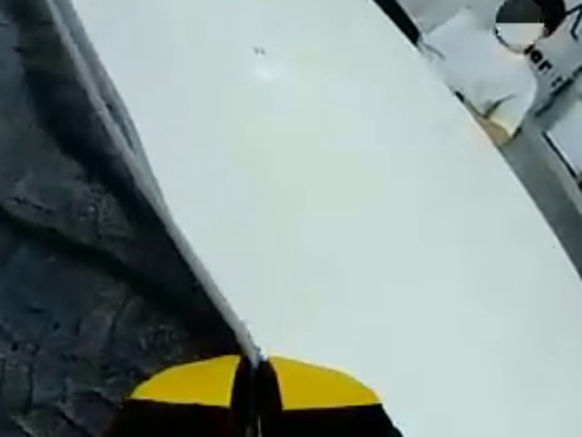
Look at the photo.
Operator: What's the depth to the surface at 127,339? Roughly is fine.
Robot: 18 cm
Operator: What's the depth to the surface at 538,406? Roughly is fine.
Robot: 40 cm
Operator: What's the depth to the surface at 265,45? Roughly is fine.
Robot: 47 cm
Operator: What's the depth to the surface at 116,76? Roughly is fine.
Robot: 30 cm
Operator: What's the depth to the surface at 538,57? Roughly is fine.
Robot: 203 cm
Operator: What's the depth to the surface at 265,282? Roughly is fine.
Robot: 28 cm
